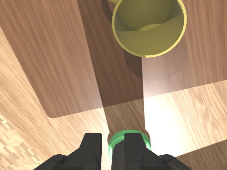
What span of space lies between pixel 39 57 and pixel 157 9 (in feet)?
0.71

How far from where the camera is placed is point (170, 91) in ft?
1.57

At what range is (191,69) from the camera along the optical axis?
455mm

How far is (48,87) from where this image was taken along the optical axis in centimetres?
48.8

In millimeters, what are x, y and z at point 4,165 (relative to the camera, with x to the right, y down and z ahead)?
(-617, 456, 1471)

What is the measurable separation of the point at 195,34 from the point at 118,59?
135 millimetres

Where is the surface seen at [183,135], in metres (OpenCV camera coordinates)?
(0.145, 0.106, 0.531)

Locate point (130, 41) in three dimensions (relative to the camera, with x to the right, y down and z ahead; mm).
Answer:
(24, -62, 361)

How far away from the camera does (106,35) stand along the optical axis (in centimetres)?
43.2

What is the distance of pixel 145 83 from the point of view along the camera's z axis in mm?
473

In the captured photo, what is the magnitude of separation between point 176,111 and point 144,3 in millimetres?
220

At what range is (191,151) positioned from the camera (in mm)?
552

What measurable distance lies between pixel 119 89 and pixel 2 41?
0.22 m

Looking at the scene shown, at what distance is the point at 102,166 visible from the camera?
58.7 centimetres

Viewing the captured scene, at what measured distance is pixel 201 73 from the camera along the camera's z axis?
45.8cm

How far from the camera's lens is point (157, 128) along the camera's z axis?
1.723 ft
